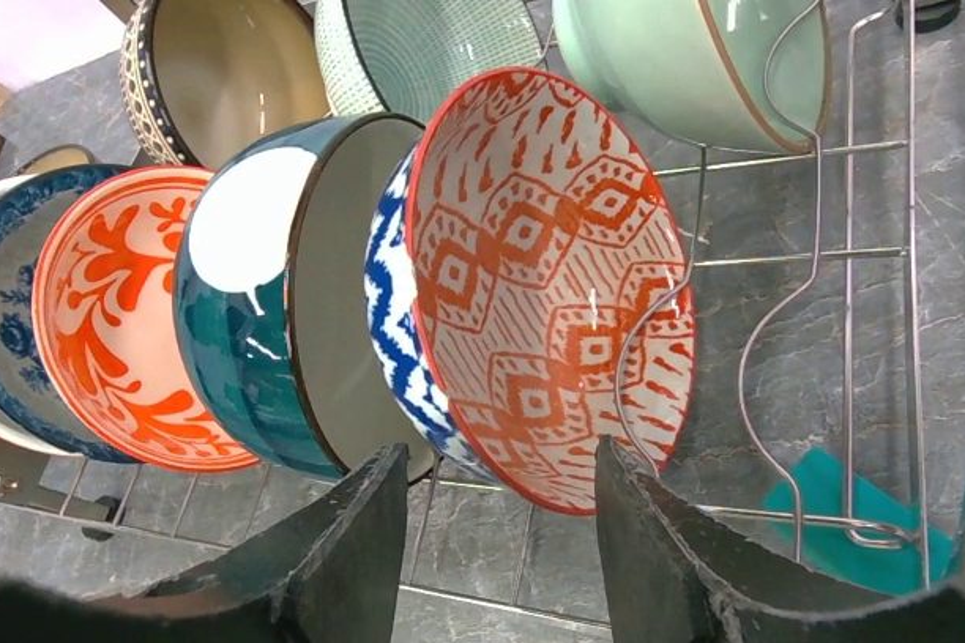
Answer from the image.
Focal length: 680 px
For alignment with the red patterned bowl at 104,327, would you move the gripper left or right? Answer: Left
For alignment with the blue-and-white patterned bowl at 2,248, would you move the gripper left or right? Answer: Left
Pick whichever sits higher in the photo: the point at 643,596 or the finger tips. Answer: The finger tips
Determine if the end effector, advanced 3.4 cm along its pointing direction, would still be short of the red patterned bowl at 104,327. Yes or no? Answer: Yes
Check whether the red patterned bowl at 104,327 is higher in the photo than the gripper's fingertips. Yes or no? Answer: Yes
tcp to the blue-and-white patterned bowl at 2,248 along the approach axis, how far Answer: 10.0 cm
